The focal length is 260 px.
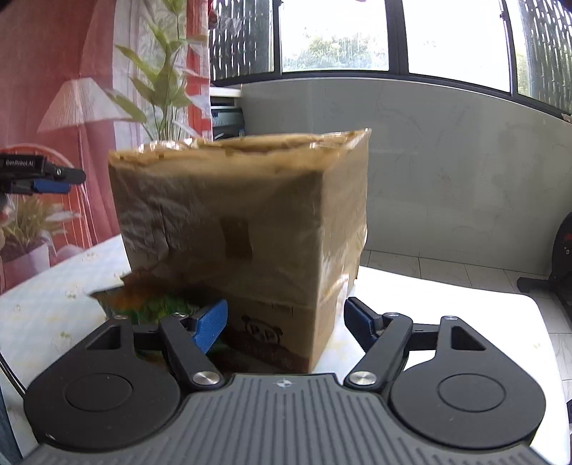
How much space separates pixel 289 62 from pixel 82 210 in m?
1.444

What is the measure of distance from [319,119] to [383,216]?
65.0cm

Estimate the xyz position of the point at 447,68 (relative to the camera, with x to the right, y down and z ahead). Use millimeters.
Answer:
(914, -949, 1073)

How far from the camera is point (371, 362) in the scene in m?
0.064

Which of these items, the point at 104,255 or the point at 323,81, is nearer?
the point at 104,255

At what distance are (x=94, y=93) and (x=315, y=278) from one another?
2.257 ft

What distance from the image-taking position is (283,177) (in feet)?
0.559

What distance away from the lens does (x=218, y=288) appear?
0.808 feet

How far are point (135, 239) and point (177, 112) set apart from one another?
1.945 feet

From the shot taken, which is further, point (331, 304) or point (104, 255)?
point (104, 255)

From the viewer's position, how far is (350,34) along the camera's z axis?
1197 millimetres

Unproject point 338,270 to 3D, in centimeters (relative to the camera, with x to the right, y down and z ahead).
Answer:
(4.8, 3.0, 23.4)

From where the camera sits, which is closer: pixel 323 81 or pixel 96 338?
pixel 96 338

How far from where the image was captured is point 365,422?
42 mm

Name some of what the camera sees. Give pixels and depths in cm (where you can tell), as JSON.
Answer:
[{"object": "table", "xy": [465, 315]}, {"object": "grey wall panel", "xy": [465, 172], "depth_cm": 115.5}]

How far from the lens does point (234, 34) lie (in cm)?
142.5

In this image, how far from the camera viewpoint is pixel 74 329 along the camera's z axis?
0.289 meters

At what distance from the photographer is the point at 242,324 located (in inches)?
10.30
